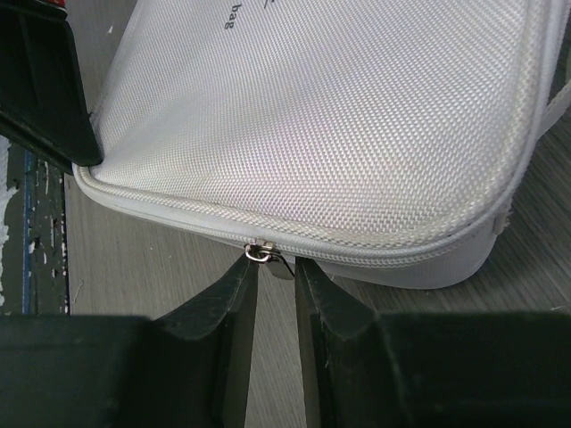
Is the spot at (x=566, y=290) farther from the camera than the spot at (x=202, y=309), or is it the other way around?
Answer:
spot at (x=566, y=290)
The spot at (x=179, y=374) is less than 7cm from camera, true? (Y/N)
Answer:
Y.
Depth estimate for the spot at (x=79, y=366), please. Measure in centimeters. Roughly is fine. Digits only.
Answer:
3
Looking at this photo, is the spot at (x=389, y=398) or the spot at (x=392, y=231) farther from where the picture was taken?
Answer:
spot at (x=392, y=231)
